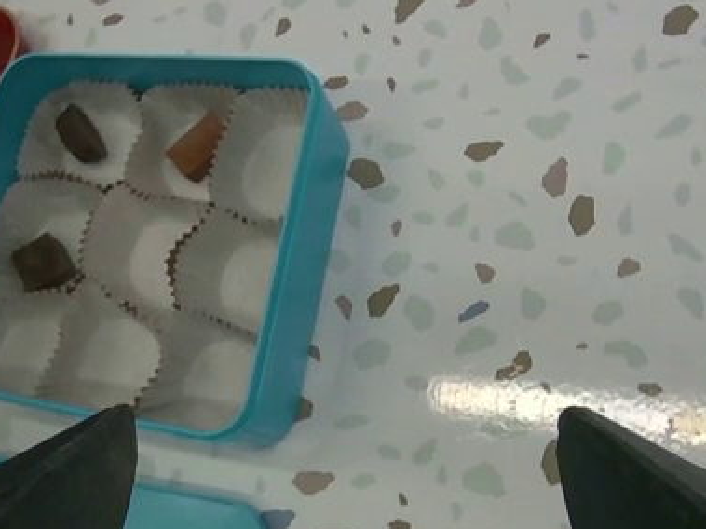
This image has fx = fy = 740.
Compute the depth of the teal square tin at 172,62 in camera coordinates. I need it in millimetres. 389 mm
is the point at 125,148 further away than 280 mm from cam yes
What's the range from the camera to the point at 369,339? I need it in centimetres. 36.4 cm
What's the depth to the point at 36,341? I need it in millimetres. 406 mm
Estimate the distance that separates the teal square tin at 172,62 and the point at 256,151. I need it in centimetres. 6.2 cm
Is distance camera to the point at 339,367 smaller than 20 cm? no
